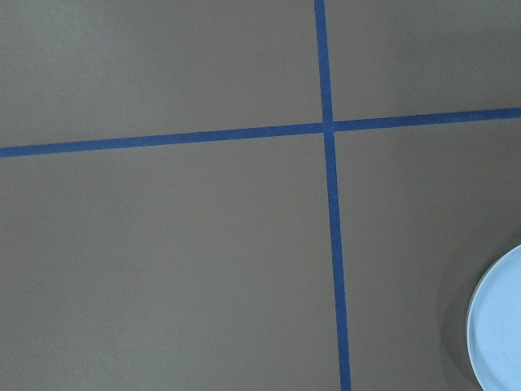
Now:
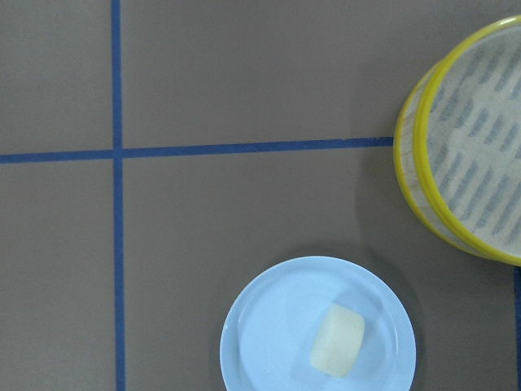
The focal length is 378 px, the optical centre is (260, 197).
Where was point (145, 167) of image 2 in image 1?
[360, 140]
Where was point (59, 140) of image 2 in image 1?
[263, 114]
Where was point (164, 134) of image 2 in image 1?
[381, 104]
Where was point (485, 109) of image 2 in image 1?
out of view
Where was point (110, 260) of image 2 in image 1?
[324, 243]
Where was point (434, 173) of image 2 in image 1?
out of view
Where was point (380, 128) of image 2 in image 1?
out of view
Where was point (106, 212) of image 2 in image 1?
[318, 191]
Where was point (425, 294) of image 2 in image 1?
out of view
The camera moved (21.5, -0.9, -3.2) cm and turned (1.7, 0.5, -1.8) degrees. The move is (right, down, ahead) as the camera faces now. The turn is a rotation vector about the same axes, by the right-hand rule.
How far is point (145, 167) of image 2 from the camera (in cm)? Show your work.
Match in image 1: (360, 140)
Lens distortion: small
Corrected for the turn = (360, 140) rotated by (-1.7, -0.5, 1.8) degrees = (358, 155)
Shift in x = 358 - 145 = 213 px
Pixels from centre = 358 - 260 = 98 px
Depth = (focal length * move right - pixels from centre * move ahead) / shift = (378 * 21.5 - 98 * (-3.2)) / 213 = (8127 - (-313.6)) / 213 = 8440.6 / 213 = 39.6 cm
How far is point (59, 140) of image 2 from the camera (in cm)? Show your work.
Match in image 1: (263, 114)
Lens distortion: small
Corrected for the turn = (263, 114) rotated by (-1.7, -0.5, 1.8) degrees = (262, 126)
Shift in x = 262 - 59 = 203 px
Pixels from centre = 262 - 260 = 2 px
Depth = (focal length * move right - pixels from centre * move ahead) / shift = (378 * 21.5 - 2 * (-3.2)) / 203 = (8127 - (-6.4)) / 203 = 8133.4 / 203 = 40.1 cm
